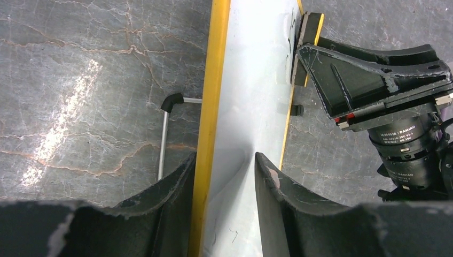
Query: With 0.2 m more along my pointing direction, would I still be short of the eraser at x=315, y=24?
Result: No
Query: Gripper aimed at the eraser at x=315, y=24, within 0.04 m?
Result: No
